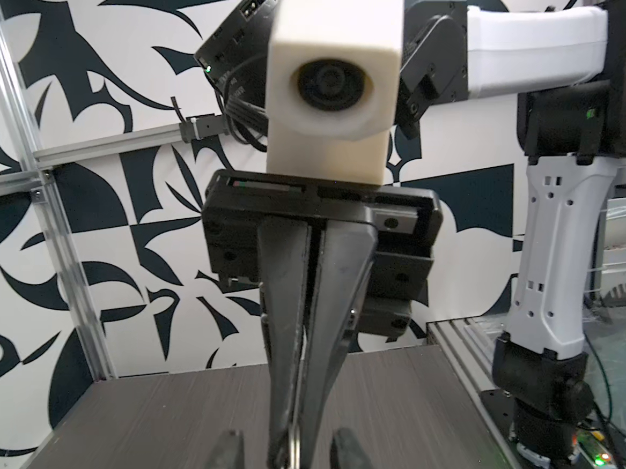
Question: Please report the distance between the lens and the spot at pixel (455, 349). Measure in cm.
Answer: 68.1

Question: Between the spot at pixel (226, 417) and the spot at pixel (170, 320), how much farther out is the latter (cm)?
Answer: 17.9

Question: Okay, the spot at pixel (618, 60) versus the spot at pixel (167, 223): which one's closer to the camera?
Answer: spot at pixel (618, 60)

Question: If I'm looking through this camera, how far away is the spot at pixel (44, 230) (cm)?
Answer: 67.7

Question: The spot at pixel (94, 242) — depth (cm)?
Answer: 71.4

